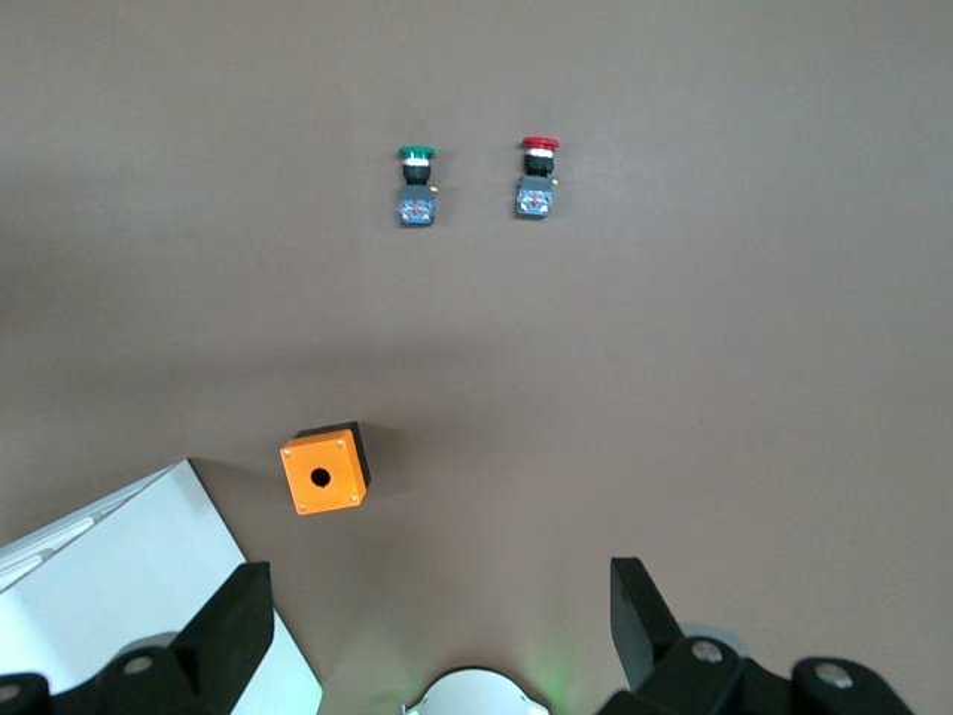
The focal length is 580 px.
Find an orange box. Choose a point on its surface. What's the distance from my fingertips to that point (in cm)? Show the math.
Where the fingertips would meet: at (442, 569), depth ≈ 16.4 cm
Orange box: at (325, 462), depth ≈ 62.0 cm
Forward = object depth - fingertip depth = 62.0 - 16.4 = 45.6 cm
Right of the fingertips ≈ -15.6 cm
Down from the fingertips ≈ 5.1 cm
Total distance = √(forward² + right² + down²) = √(45.6² + (-15.6)² + 5.1²) = 48.5 cm
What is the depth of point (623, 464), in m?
0.681
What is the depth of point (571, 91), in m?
0.600
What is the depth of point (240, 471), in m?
0.691
